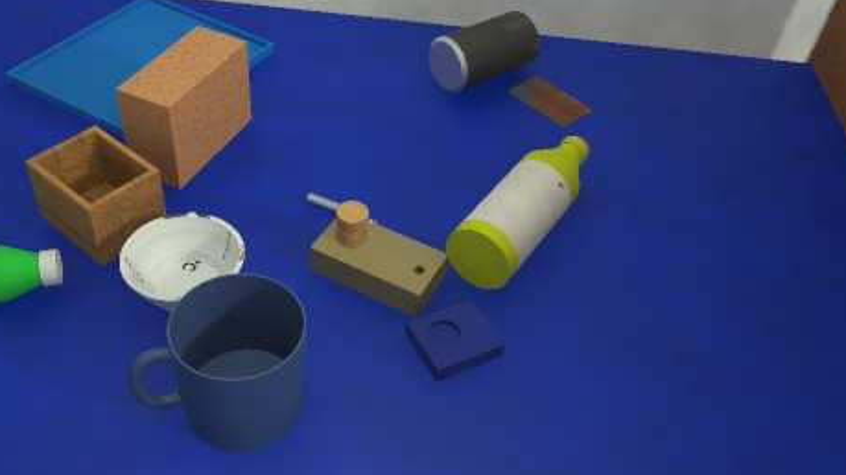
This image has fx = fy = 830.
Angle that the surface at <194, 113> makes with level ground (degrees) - 90 deg
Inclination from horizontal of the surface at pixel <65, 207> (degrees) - 89 deg
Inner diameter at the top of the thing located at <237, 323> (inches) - 3.7 inches
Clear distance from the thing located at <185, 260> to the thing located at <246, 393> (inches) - 1.2 inches
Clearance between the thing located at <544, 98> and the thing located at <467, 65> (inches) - 0.7 inches
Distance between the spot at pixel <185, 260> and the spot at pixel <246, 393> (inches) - 8.4 inches
